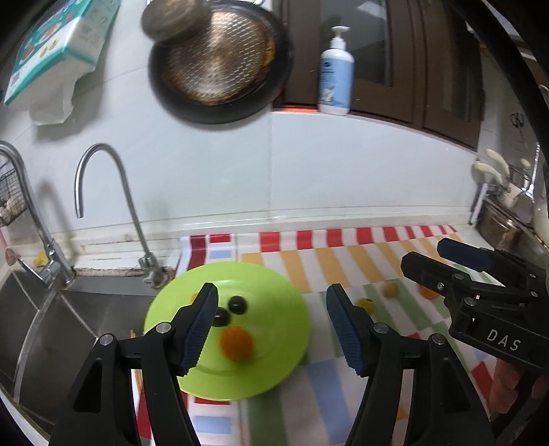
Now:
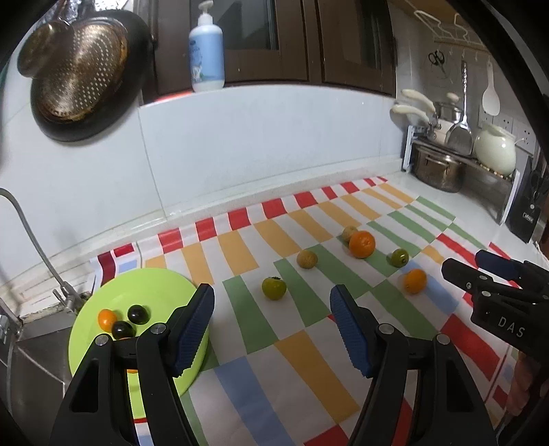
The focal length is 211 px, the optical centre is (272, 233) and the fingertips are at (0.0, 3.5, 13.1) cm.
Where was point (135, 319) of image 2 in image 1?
[235, 308]
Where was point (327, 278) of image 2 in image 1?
[402, 309]
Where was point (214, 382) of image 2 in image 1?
[305, 376]
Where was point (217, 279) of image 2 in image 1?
[314, 289]
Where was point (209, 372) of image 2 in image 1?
[301, 367]
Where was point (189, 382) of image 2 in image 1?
[289, 373]
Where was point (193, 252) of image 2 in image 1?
[291, 257]
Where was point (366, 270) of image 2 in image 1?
[431, 309]
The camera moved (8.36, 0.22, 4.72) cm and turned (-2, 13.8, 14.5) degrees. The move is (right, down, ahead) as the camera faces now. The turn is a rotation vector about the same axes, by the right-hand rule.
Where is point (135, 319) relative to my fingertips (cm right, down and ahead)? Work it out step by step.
Match in image 1: (235, 308)
Lens distortion: too large to triangulate
Depth by eye: about 20.3 cm
Right of the camera: about -16.7 cm
Down from the camera: about 10.5 cm
Offset = (right, down, depth) - fingertips = (-16.7, 10.5, 20.3) - (0.0, 3.5, 13.1) = (-16.7, 7.0, 7.2) cm
Between the fingers? no
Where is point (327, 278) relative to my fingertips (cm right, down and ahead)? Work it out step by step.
Match in image 1: (402, 309)
Lens distortion: too large to triangulate
Depth by eye: about 27.3 cm
Right of the camera: about 7.4 cm
Down from the camera: about 6.0 cm
Offset = (right, down, depth) - fingertips = (7.4, 6.0, 27.3) - (0.0, 3.5, 13.1) = (7.4, 2.5, 14.2) cm
Between the fingers? no
